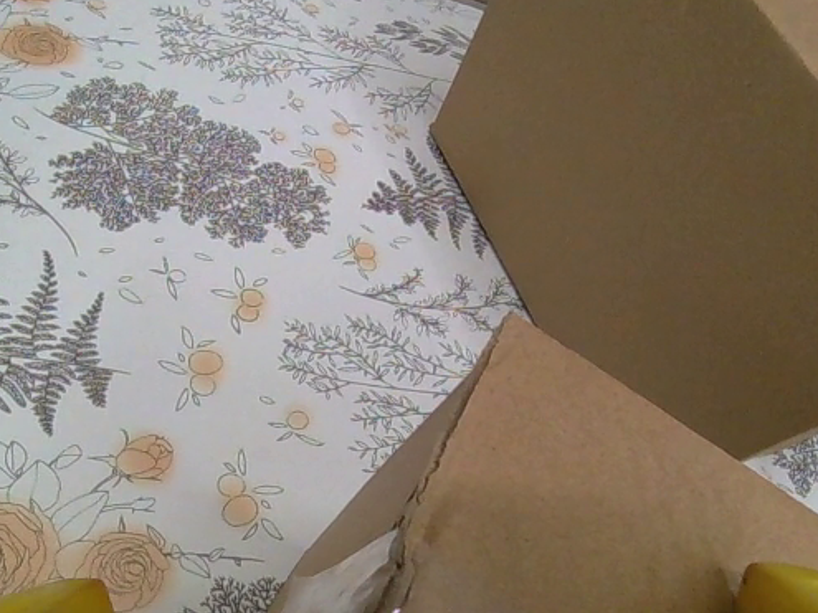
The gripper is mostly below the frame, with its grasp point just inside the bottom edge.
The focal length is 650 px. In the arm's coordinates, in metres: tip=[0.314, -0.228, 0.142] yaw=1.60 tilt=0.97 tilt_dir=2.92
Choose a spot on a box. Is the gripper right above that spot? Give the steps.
Box: pixel (516, 600)
Where the gripper would land: (417, 605)
Error right in the image ≈ 0.008 m
Error up in the image ≈ -0.001 m
Image right, in the arm's axes = (cos(yaw), sin(yaw)) = (cos(1.60), sin(1.60)) = (-0.029, 1.000)
Image up, in the arm's axes = (-sin(yaw), cos(yaw)) = (-1.000, -0.029)
Move = error right * image right + error up * image up = 0.008 * (-0.029, 1.000) + (-0.001) * (-1.000, -0.029) = (0.001, 0.008) m
Target = tip + move = (0.314, -0.228) + (0.001, 0.008) = (0.315, -0.220) m
Distance to move = sqrt(0.001^2 + 0.008^2) = 0.008 m
Lined up (within 0.02 m)? 0.008 < 0.02, so yes
